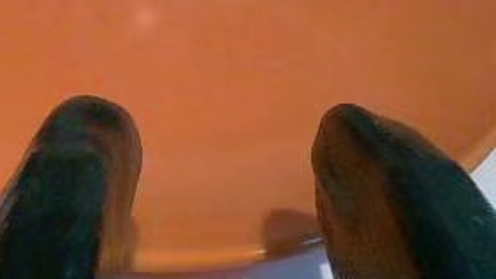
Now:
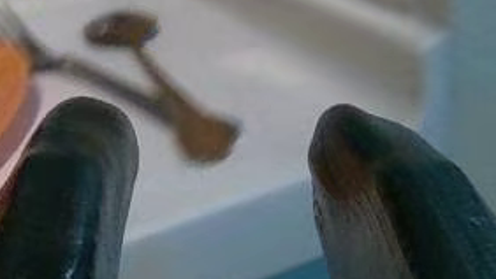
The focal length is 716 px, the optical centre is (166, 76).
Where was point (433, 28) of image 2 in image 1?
out of view
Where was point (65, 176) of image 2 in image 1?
on the gripper
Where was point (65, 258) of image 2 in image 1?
on the gripper
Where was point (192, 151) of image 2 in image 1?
out of view
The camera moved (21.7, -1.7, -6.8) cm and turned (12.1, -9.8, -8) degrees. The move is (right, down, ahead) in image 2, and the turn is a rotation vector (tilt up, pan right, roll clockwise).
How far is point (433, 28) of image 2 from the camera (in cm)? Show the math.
In image 1: out of view, so can't triangulate
Depth ≈ 24.3 cm
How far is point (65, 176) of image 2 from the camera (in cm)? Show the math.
In image 1: it moves with the camera, so can't triangulate
Depth ≈ 7.5 cm
